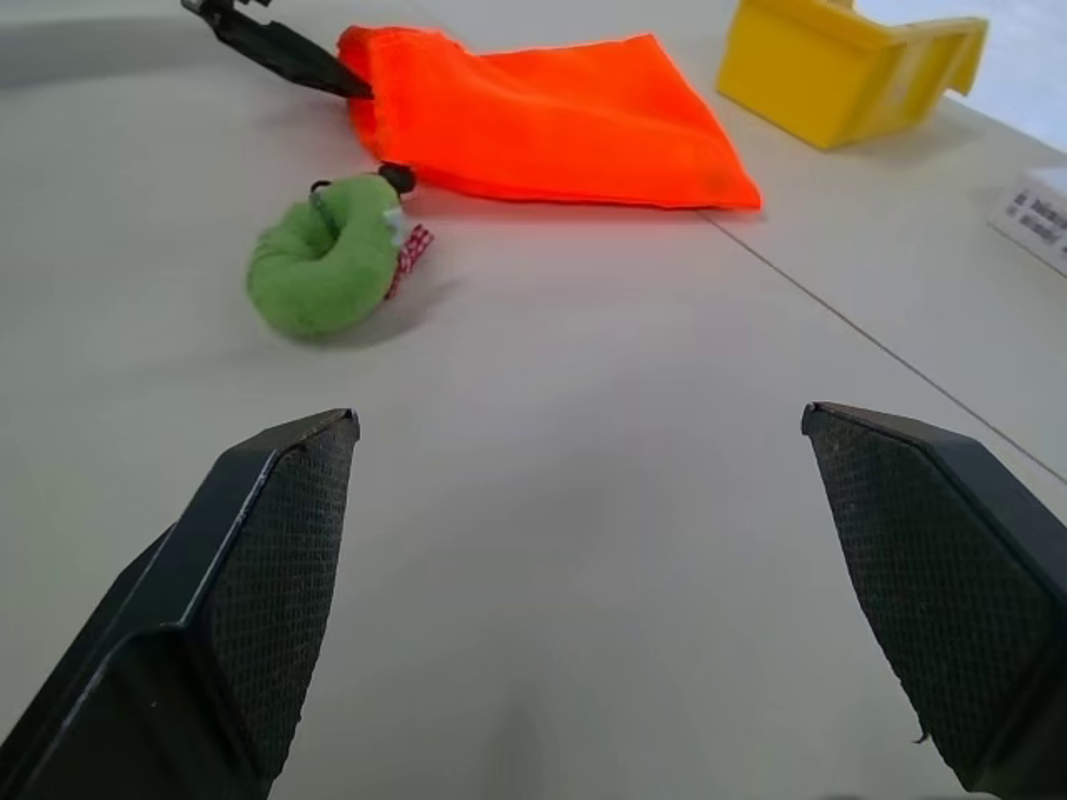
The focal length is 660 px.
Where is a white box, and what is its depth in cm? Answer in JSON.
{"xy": [1031, 209], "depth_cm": 38.1}
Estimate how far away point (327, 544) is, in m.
0.09
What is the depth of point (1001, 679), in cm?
6.1
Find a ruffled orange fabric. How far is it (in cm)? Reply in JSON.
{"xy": [591, 124], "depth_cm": 32.1}
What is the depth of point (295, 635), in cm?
7.4
